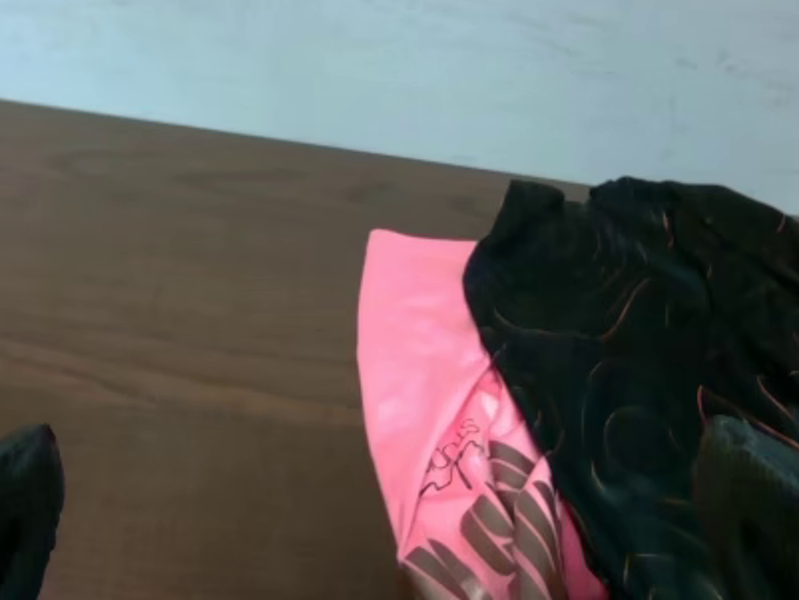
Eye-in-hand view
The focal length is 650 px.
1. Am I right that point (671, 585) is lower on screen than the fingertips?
Yes.
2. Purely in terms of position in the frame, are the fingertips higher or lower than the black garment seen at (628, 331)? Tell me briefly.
The fingertips are lower in the frame.
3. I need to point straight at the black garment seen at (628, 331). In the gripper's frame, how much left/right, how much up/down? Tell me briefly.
You'd move 14.8 cm to the right and 13.5 cm down.
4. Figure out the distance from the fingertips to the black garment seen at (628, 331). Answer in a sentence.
The distance separating the black garment seen at (628, 331) from the fingertips is 32.1 cm.
